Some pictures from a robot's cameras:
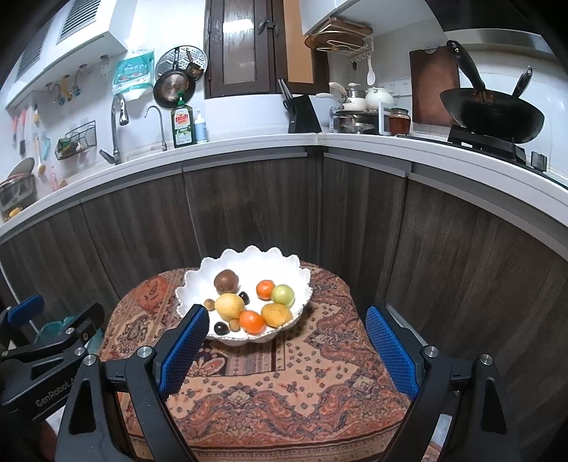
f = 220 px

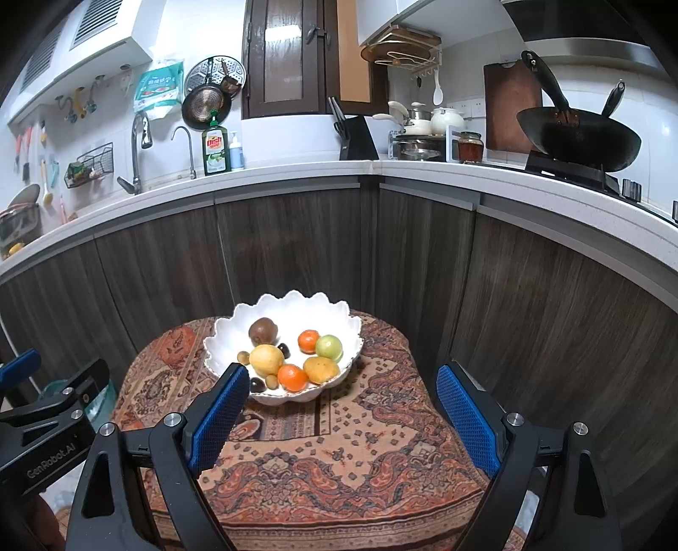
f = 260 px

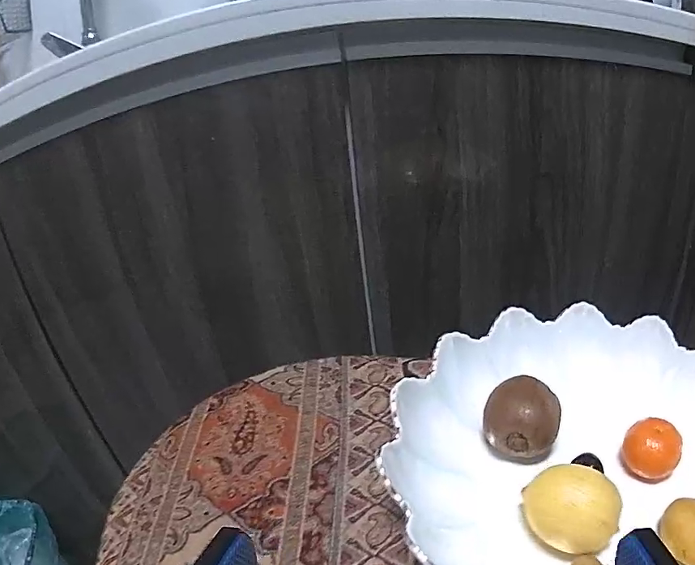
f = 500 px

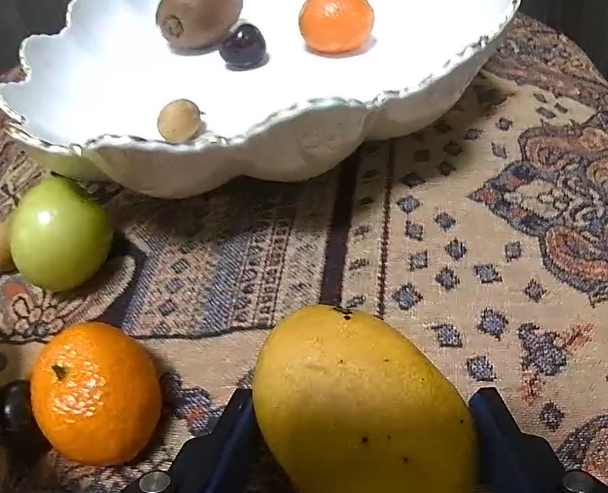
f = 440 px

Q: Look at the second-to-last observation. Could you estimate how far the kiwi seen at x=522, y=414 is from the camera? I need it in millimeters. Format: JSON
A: {"value_mm": 308}
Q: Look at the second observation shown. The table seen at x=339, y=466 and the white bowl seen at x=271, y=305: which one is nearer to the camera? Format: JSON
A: {"value": "table"}
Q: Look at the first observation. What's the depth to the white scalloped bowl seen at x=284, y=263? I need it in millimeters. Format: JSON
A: {"value_mm": 517}
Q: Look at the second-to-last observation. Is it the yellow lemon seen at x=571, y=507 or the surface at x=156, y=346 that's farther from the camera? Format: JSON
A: {"value": "surface at x=156, y=346"}
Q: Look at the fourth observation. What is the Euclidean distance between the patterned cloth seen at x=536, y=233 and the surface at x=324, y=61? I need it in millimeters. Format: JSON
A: {"value_mm": 161}
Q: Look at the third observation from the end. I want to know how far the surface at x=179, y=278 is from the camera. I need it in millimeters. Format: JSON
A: {"value_mm": 626}
